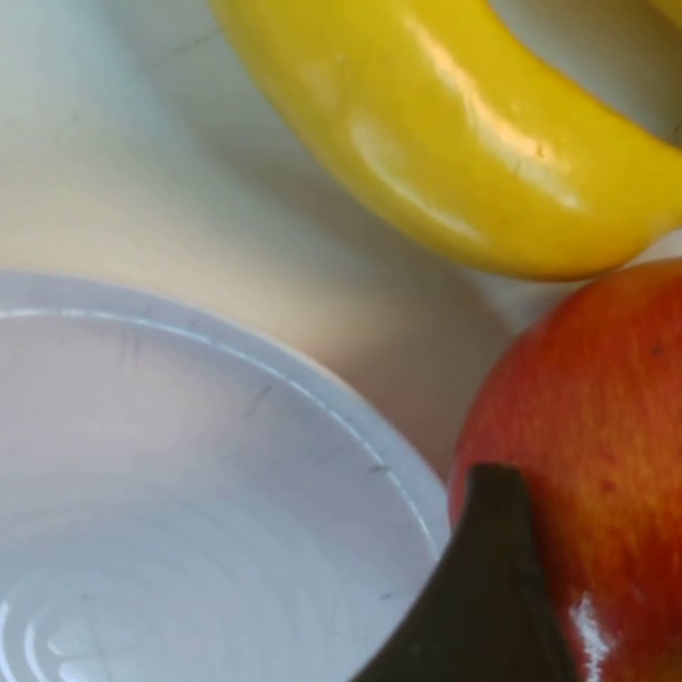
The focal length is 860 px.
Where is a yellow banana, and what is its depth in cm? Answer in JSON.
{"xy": [465, 141], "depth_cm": 12.4}
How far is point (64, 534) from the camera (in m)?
0.185
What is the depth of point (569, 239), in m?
0.134
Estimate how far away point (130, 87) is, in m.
0.159
